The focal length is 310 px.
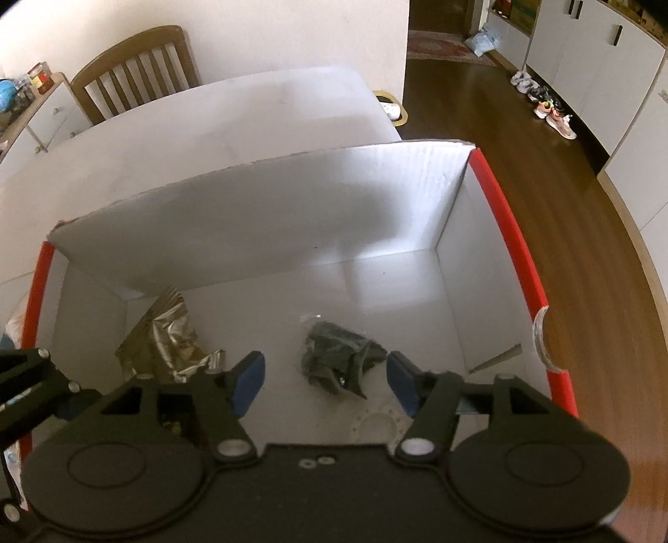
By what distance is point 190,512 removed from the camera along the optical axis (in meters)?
0.04

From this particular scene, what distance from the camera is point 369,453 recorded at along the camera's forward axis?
0.06 metres

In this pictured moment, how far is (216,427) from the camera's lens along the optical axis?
6.4 centimetres

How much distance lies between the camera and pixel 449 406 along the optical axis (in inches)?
2.94

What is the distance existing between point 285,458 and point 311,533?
0.77 inches

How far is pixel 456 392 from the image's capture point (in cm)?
8.1

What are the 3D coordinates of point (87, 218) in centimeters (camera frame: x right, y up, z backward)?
(-16.4, 4.8, -14.9)

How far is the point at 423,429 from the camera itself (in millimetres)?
66

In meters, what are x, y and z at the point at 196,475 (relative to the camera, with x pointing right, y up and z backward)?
(-0.027, -0.034, -0.046)

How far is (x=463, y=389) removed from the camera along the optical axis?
8.3 centimetres

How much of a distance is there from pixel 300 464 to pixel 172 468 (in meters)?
0.03

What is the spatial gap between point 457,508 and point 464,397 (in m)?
0.04

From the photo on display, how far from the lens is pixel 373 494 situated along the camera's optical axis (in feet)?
0.15

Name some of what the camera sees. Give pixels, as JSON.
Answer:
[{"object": "white desk", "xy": [234, 121]}]
